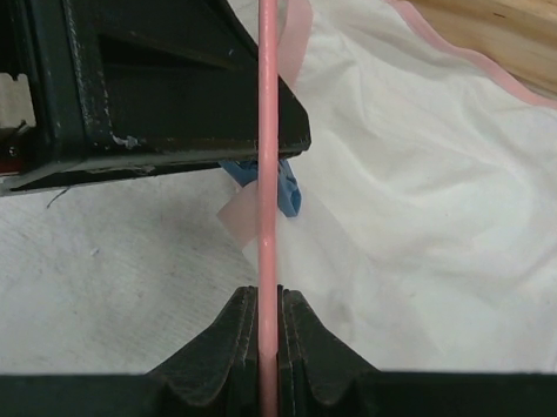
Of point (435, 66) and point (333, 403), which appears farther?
point (435, 66)

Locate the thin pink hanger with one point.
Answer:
(268, 95)

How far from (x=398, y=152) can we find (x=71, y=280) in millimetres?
202

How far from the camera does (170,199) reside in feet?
0.884

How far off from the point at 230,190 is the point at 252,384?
0.637 feet

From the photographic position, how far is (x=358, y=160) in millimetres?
277

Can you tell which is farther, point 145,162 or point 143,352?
point 143,352

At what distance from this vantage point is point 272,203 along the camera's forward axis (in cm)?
11.7

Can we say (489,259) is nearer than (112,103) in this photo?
No

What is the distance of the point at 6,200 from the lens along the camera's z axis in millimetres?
271

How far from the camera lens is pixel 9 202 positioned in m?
0.271

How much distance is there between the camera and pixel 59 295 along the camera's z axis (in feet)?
0.814

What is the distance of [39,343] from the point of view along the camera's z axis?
23.8 cm

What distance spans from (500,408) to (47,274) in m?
0.265

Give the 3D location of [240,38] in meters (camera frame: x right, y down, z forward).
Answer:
(-0.010, -0.046, 0.127)

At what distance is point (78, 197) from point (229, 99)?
0.183m

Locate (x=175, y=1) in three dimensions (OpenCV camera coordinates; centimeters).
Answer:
(-2.5, -5.0, 11.3)

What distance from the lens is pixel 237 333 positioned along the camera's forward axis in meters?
0.099
